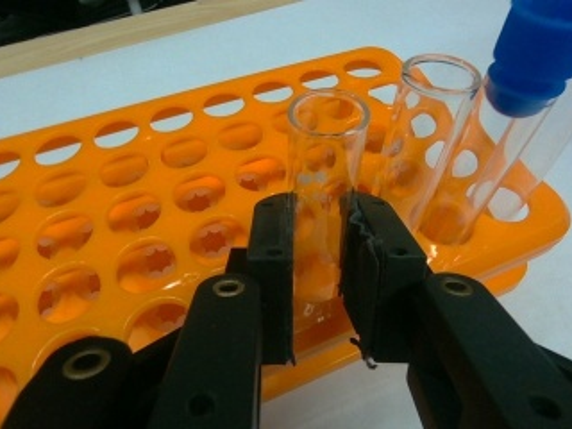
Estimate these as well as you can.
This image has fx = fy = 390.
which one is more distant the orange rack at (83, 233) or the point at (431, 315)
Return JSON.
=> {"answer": "orange rack at (83, 233)"}
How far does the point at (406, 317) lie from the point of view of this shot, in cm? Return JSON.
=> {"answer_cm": 7.2}
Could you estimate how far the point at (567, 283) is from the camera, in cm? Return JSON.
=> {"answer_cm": 16.2}
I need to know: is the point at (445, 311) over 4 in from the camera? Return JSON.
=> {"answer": false}
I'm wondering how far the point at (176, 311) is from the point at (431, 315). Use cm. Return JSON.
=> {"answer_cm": 7.2}
